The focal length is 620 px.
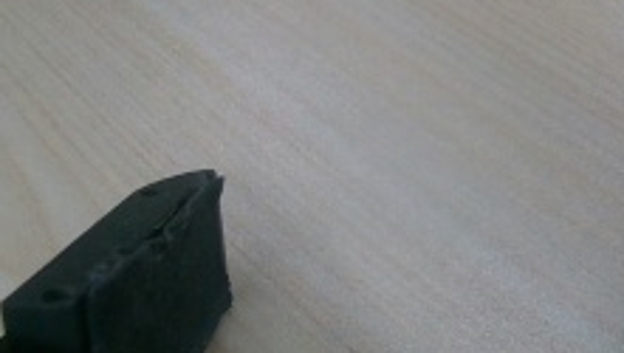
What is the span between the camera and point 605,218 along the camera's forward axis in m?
0.103

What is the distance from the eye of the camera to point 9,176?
0.411 ft

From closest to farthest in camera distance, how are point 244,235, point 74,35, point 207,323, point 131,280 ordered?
point 131,280
point 207,323
point 244,235
point 74,35

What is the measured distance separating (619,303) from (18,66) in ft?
0.414

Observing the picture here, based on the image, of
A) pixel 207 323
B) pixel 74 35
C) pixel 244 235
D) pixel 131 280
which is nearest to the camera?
pixel 131 280

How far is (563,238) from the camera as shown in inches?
4.06

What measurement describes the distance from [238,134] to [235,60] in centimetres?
1.8

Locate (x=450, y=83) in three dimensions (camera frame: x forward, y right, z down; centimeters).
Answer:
(12.1, 2.8, -1.9)

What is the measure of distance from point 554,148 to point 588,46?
26 mm

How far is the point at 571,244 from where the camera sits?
4.04 inches

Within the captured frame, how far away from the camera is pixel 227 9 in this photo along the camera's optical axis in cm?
13.7

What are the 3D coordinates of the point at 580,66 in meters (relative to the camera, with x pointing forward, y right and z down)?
(0.118, 0.055, -0.023)

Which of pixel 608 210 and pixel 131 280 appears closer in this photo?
pixel 131 280

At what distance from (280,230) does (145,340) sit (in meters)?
0.044

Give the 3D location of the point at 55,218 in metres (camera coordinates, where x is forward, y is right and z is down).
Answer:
(0.120, -0.045, 0.007)

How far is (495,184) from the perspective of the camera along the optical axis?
0.360 ft

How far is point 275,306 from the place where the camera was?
0.106 metres

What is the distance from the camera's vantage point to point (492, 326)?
99 millimetres

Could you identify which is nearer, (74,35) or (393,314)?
(393,314)

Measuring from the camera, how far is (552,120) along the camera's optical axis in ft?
0.373

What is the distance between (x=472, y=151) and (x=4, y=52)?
10.0cm

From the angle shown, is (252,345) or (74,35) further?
(74,35)

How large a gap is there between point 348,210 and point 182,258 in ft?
0.134
